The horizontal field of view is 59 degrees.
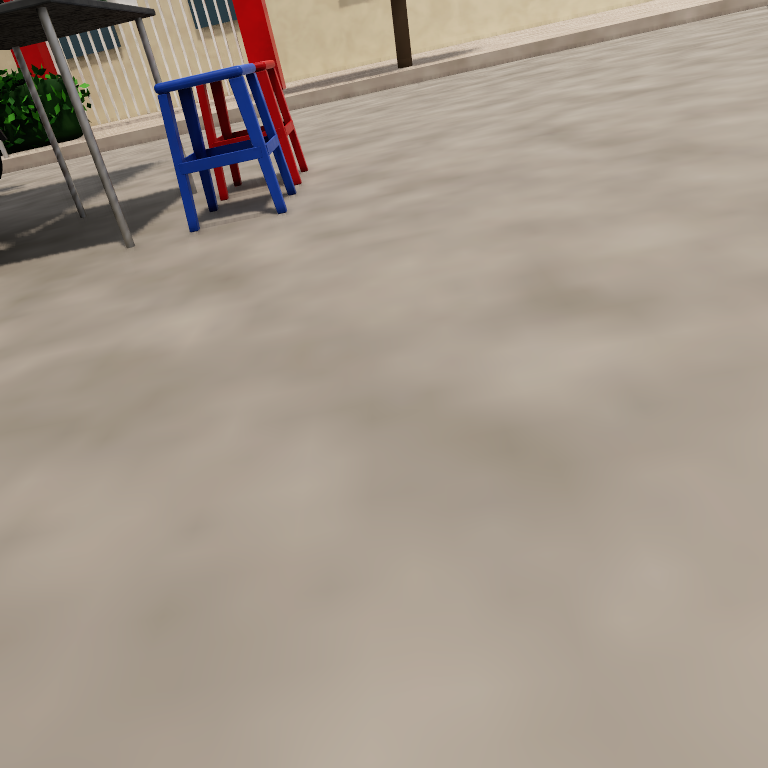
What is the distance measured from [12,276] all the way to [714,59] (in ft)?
11.46

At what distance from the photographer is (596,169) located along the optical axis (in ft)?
6.14

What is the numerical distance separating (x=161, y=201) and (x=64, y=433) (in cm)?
221.1

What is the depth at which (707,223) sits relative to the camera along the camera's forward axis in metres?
1.29

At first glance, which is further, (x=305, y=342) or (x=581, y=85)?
(x=581, y=85)

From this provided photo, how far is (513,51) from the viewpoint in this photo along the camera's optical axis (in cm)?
655.7

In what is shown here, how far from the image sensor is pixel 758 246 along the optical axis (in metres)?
1.14

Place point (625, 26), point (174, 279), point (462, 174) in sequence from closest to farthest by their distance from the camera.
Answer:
point (174, 279) < point (462, 174) < point (625, 26)

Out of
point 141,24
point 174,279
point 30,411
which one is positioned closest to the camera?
point 30,411

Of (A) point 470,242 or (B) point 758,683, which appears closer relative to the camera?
(B) point 758,683

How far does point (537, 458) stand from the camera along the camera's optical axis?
0.73 meters

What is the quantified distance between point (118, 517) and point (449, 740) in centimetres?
49.4

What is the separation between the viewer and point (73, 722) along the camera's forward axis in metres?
0.54

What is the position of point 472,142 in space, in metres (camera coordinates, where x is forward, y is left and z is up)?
(2.716, -0.355, 0.969)

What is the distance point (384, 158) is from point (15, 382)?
1.92m

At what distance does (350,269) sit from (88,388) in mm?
603

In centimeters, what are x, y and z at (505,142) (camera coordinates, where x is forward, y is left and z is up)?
(255.9, -45.9, 91.3)

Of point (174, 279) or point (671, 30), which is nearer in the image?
point (174, 279)

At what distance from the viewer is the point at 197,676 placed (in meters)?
0.56

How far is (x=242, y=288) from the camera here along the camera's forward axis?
1534mm

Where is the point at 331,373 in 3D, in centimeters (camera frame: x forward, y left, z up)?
(103.1, 8.0, 1.6)

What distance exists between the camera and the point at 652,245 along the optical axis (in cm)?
124.6

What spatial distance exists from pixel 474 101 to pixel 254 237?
261.9 cm
